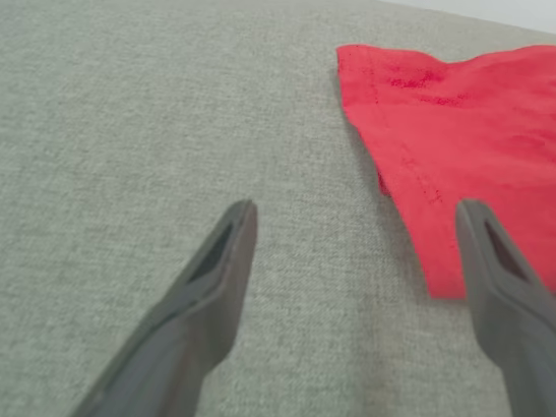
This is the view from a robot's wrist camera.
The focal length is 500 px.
sensor-to-point (494, 291) distance ... 8 centimeters
greater camera distance (point (22, 63), point (389, 358)) ... Point (22, 63)
Euclidean distance point (274, 408) to point (494, 291) ... 8 centimeters
depth to point (418, 192) ... 17 centimeters
